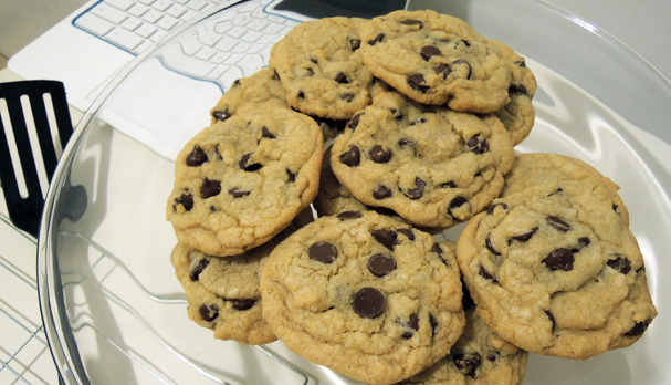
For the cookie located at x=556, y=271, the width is 3.3 inches.
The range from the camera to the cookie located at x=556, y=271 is 10.6 inches.
